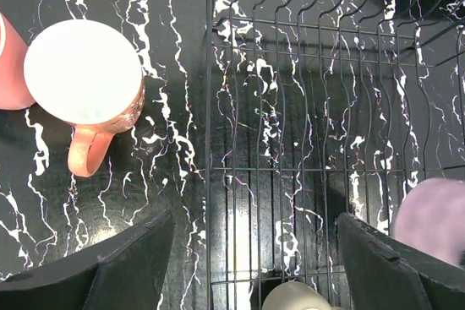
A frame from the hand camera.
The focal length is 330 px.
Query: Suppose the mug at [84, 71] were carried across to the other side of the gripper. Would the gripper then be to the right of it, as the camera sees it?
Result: no
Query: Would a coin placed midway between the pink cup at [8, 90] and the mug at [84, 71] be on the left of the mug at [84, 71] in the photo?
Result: yes
